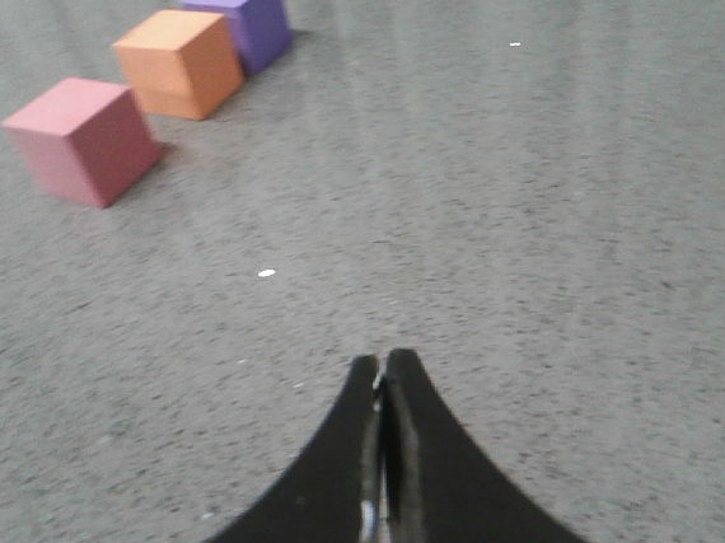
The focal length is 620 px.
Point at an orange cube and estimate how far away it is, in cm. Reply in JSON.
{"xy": [178, 60], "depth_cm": 45.6}
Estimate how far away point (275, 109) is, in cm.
48.7
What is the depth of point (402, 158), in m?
0.42
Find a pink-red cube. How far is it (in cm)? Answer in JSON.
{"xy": [83, 139], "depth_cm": 39.6}
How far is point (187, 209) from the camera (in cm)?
41.0
